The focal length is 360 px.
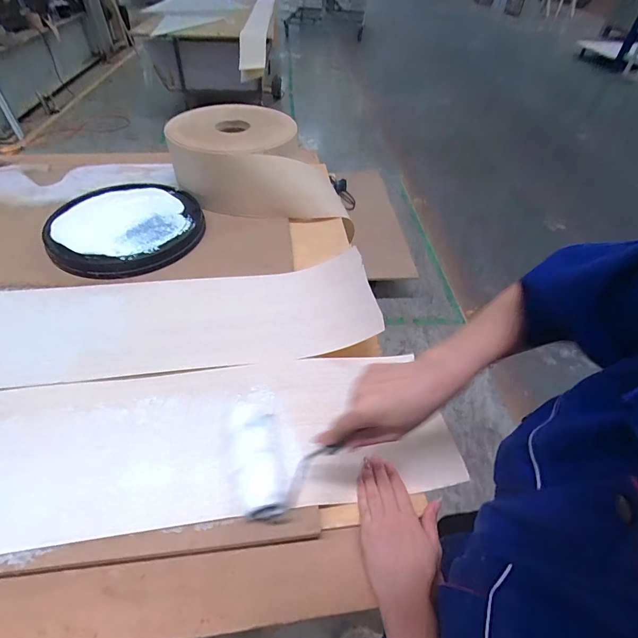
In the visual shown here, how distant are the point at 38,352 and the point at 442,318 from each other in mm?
1875

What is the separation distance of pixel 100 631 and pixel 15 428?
28.2 centimetres

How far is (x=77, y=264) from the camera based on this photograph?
699 millimetres

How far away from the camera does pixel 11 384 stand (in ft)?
1.78

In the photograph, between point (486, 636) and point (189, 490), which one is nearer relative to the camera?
point (486, 636)

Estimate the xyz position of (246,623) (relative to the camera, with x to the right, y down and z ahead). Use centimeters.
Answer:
(-8.0, 33.4, 39.7)

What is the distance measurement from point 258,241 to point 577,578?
73.6 cm

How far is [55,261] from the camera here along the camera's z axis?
28.12 inches

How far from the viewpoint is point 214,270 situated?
2.497 ft

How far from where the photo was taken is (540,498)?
0.884 feet

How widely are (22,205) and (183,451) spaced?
789 mm

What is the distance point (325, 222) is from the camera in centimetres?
88.8

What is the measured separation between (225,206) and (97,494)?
0.66 metres

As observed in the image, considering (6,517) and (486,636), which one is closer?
(486,636)

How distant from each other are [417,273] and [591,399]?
2.02 m

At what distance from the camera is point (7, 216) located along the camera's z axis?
2.737 ft

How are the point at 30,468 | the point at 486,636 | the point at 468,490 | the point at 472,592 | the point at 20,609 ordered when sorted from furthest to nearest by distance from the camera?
the point at 468,490 > the point at 30,468 > the point at 20,609 > the point at 472,592 > the point at 486,636

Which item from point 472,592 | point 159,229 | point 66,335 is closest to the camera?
point 472,592

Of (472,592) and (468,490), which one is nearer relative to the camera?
(472,592)

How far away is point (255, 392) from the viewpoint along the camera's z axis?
549 millimetres

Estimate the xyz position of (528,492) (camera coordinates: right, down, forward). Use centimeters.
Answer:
(16.4, 13.6, 28.4)

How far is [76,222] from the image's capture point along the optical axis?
772mm

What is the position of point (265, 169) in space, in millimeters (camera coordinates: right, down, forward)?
(-121, -340, 824)
